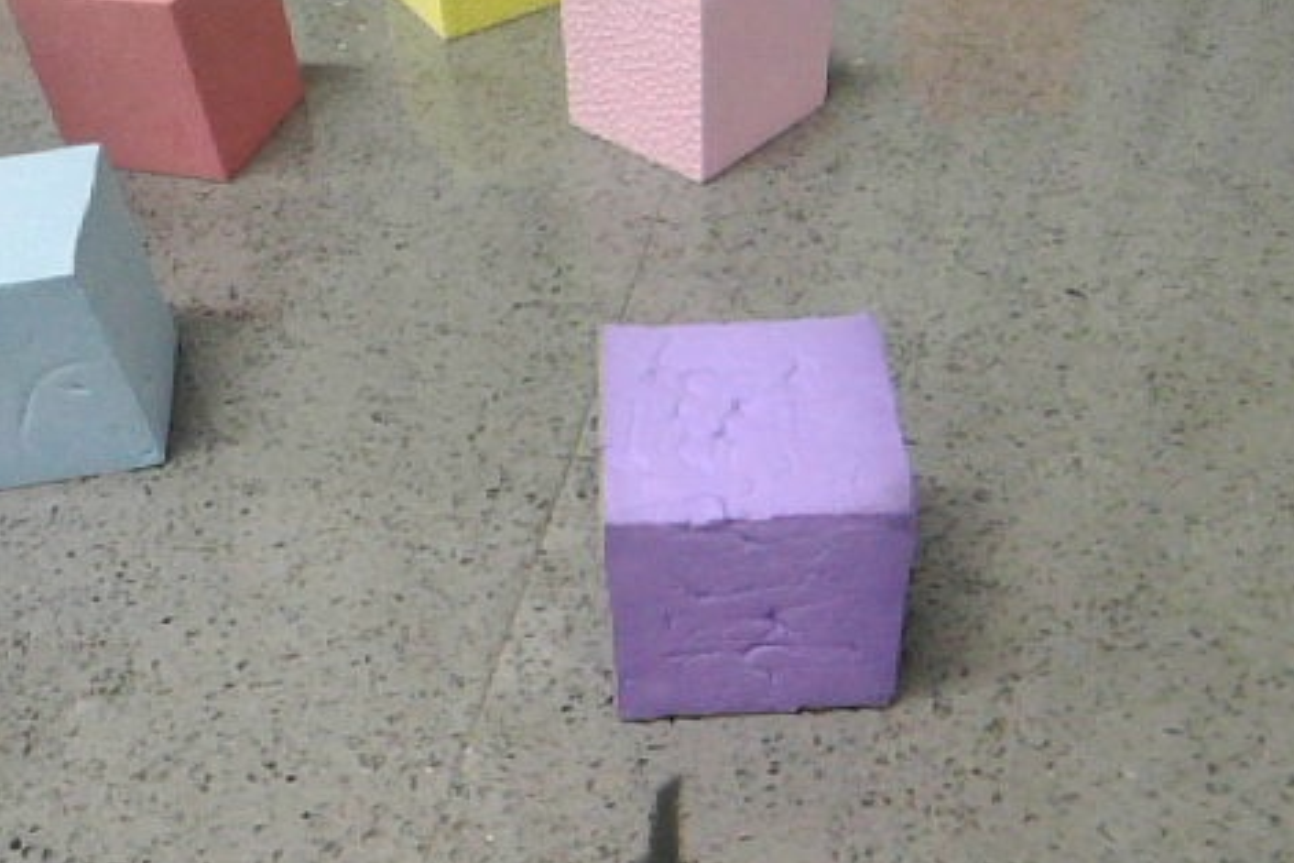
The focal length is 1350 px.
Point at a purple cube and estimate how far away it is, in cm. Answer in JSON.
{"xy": [762, 507], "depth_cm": 24.7}
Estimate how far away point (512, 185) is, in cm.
43.6
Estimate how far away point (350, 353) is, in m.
0.384
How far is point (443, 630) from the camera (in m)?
0.312
